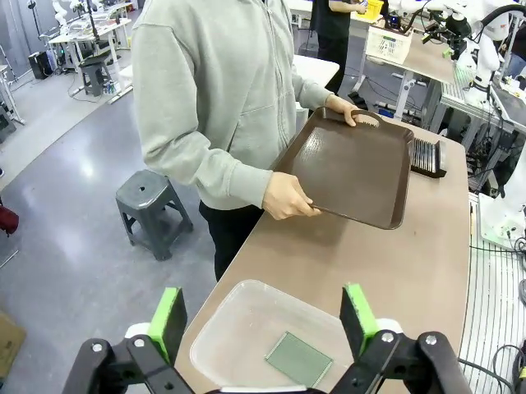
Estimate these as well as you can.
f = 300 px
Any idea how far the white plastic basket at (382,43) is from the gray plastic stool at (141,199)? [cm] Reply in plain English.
Approximately 169.2 cm.
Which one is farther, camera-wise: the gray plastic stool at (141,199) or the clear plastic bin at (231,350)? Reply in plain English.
The gray plastic stool is farther.
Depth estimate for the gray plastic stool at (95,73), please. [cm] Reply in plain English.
Roughly 287.1 cm from the viewpoint.
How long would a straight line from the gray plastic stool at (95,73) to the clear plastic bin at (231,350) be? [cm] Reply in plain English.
Straight line: 349.7 cm.
